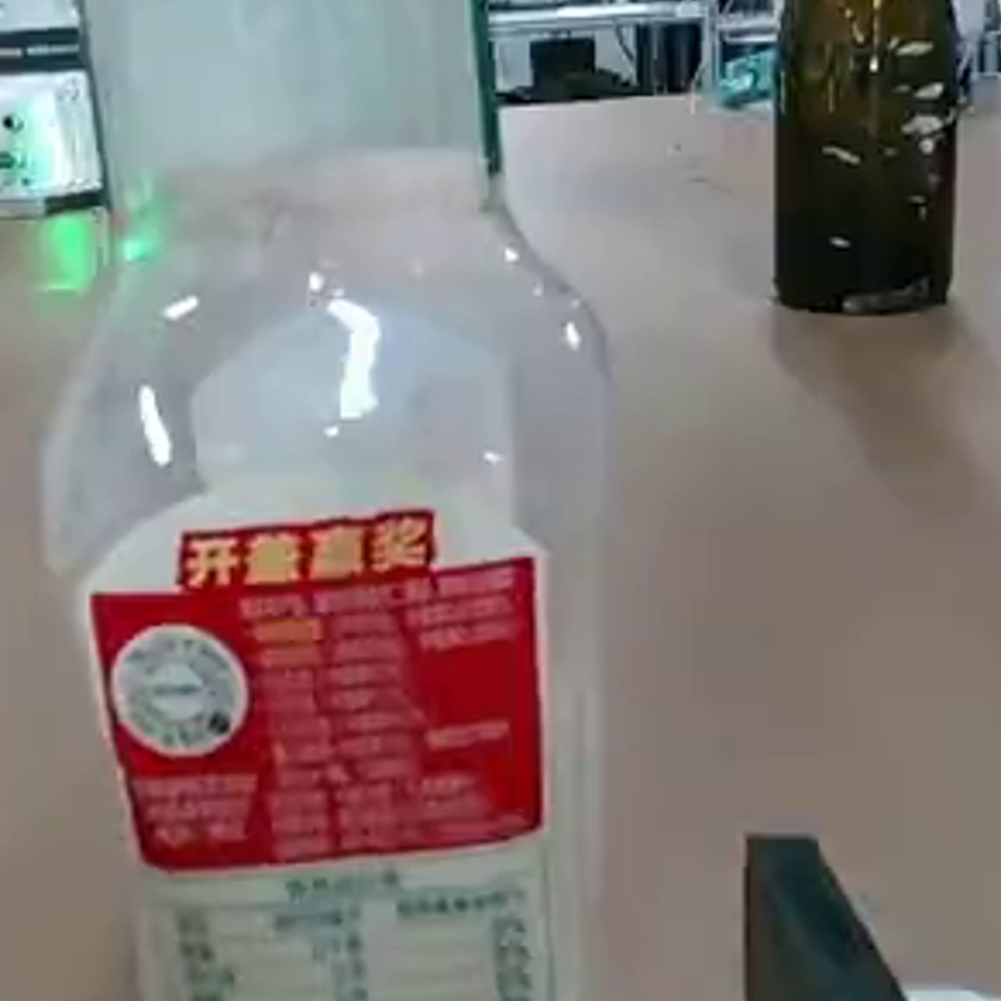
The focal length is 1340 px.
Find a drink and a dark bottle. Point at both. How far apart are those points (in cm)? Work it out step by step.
Drink: pixel (321, 466), depth ≈ 11.9 cm
Dark bottle: pixel (865, 36), depth ≈ 60.9 cm
Offset across the image ≈ 26.4 cm
Depth offset = 60.9 - 11.9 = 49.0 cm
Distance = √(offset across the image² + depth offset²) = √(26.4² + 49.0²) = 55.7 cm
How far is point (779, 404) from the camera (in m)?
0.52
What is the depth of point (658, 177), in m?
1.10
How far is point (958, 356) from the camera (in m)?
0.56
